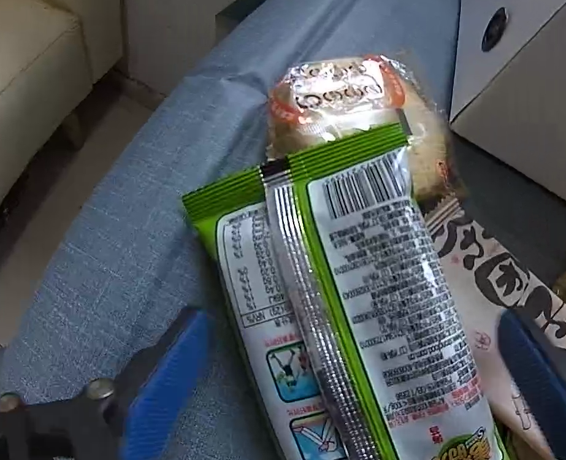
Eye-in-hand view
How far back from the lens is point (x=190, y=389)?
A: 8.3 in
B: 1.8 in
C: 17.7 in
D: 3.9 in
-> D
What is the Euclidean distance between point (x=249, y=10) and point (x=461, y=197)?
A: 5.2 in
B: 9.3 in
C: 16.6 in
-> C
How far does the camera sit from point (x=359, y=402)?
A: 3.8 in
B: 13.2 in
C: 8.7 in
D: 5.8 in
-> A
